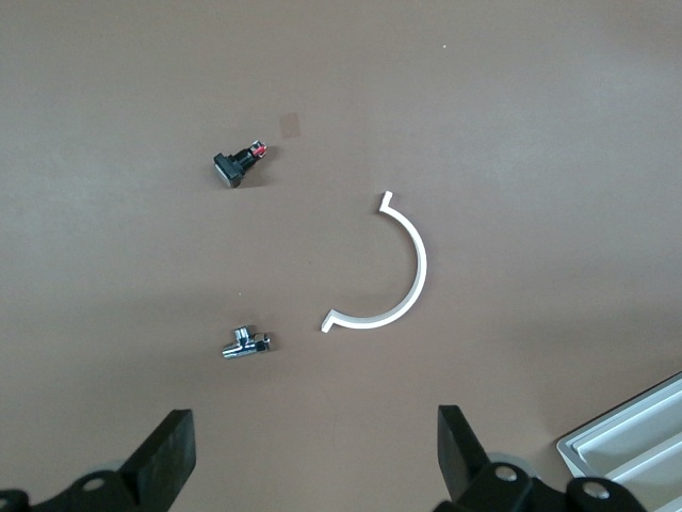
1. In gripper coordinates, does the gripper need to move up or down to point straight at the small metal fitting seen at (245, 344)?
down
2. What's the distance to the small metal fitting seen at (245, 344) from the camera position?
roughly 20.9 inches
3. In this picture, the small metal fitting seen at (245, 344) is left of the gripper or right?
left
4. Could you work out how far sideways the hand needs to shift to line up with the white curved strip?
0.9 inches right
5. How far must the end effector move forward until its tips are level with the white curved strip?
roughly 14.4 inches
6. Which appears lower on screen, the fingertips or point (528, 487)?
point (528, 487)
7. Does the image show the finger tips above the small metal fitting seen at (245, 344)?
no
